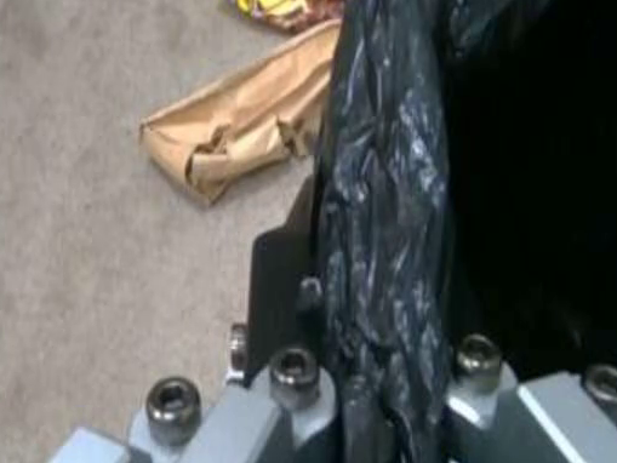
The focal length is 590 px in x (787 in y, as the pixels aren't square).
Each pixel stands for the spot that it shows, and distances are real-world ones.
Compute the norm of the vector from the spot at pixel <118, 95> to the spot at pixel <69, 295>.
The distance is about 17.3cm.
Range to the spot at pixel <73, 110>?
The depth is 57.8cm.
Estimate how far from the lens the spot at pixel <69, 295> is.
48.8cm or so.
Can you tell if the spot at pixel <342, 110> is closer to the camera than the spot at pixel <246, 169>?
Yes
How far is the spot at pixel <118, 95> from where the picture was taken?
Estimated at 58.5cm.
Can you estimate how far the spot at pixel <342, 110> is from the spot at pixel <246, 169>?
roughly 39.4cm
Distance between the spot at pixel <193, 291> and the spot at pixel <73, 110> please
I get 21.0cm.
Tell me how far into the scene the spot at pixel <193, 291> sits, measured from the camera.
48.6cm, roughly.
